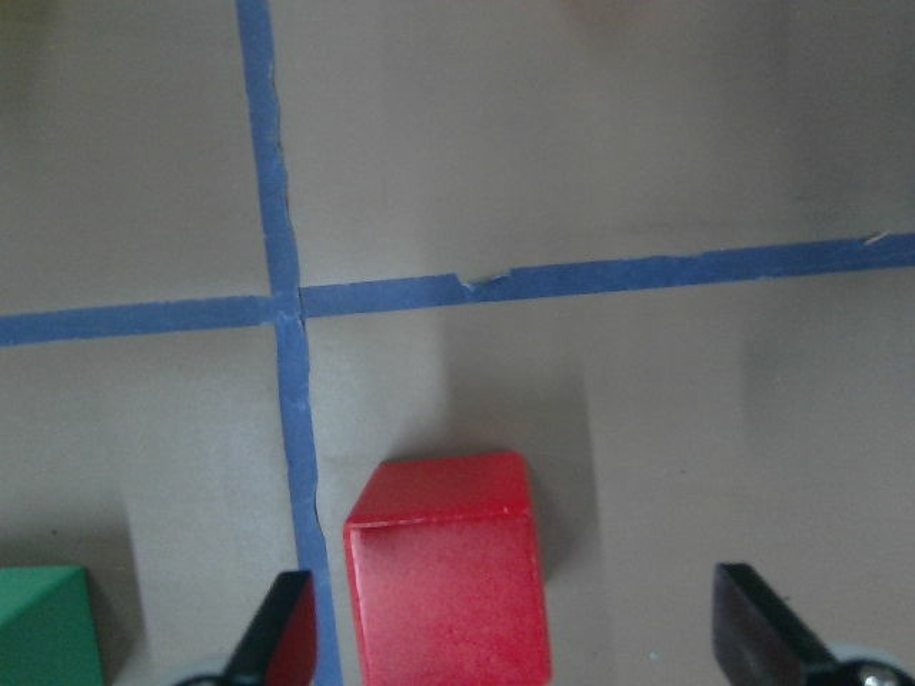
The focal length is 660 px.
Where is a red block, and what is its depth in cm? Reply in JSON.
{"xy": [439, 535], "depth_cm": 16.8}
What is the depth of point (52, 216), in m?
0.209
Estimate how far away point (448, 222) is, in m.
0.204
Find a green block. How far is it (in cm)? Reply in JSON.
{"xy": [49, 649], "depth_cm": 20.3}
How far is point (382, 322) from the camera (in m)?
0.209
